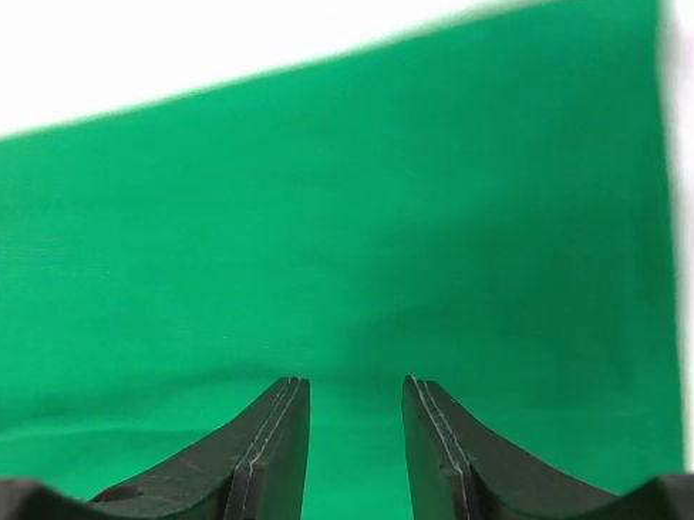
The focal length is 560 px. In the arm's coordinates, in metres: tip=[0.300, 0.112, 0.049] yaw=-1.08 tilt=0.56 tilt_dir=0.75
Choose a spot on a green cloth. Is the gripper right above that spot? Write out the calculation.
Green cloth: at (437, 205)
Going straight down, the gripper lands at: (368, 328)
Gap right in the image ≈ 0.020 m
Gap up in the image ≈ 0.042 m
Image right, in the arm's axes = (cos(yaw), sin(yaw)) = (cos(-1.08), sin(-1.08)) = (0.471, -0.882)
Image up, in the arm's axes = (-sin(yaw), cos(yaw)) = (0.882, 0.471)
Move = gap right × image right + gap up × image up = 0.020 × (0.471, -0.882) + 0.042 × (0.882, 0.471) = (0.046, 0.002) m
New position = tip + move = (0.300, 0.112) + (0.046, 0.002) = (0.346, 0.114) m
Distance to move = √(0.046² + 0.002²) = 0.046 m
Lined up (within 0.02 m)? 0.046 ≥ 0.02, so no
